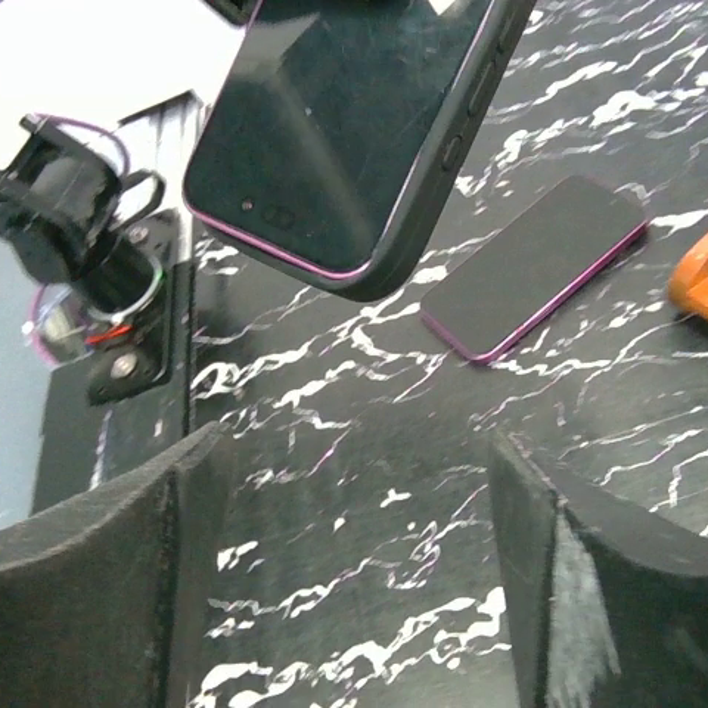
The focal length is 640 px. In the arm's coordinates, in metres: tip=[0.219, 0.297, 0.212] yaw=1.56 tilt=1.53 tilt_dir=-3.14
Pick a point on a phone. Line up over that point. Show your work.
Phone: at (348, 118)
Where the gripper would land: (506, 640)
Gap right in the picture: about 0.014 m, after correcting for the viewing angle (in raw pixels, the point is left of the landing spot)
Gap up in the picture: about 0.051 m
Picture right, in the arm's axes = (cos(yaw), sin(yaw)) = (cos(1.56), sin(1.56)) = (0.011, 1.000)
Picture up, in the arm's axes = (-sin(yaw), cos(yaw)) = (-1.000, 0.011)
Move = gap right * picture right + gap up * picture up = 0.014 * (0.011, 1.000) + 0.051 * (-1.000, 0.011) = (-0.051, 0.015) m
Goal = tip + move = (0.219, 0.297) + (-0.051, 0.015) = (0.168, 0.312) m
Distance to move = sqrt((-0.051)^2 + 0.015^2) = 0.053 m
Already lined up (within 0.02 m)? 0.053 >= 0.02, so no
